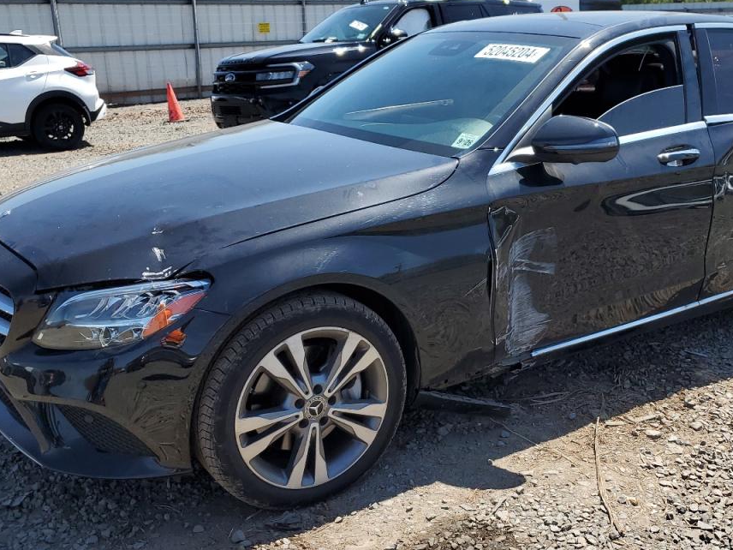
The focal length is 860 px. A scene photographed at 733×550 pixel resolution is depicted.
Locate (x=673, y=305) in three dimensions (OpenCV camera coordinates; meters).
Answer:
(1.46, 0.14, 3.98)

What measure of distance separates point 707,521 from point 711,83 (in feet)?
6.97

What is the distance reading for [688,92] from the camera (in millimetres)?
3956

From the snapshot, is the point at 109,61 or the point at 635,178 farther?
the point at 109,61

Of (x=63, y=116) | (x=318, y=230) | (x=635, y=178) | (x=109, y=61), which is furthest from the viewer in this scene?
(x=109, y=61)

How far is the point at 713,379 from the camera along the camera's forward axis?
4.16 m

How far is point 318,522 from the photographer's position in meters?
3.09

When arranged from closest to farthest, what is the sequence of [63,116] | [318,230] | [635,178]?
[318,230]
[635,178]
[63,116]

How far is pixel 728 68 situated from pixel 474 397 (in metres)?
2.06

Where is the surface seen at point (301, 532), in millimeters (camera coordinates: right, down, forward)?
(-225, 905, 3039)

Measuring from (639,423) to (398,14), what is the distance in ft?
28.3

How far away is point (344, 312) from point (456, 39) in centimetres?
189

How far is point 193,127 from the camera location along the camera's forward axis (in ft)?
49.5

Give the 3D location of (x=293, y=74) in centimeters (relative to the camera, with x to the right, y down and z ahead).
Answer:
(-88, -245, 1059)

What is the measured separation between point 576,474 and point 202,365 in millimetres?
1549

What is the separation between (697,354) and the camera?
14.6 ft

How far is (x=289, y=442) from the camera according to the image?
309cm

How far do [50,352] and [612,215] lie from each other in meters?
2.26

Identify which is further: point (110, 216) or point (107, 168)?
point (107, 168)

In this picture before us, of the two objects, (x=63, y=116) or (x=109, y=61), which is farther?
(x=109, y=61)

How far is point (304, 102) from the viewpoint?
4.59 m

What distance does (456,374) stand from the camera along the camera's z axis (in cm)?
339

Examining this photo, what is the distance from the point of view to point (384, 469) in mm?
3408
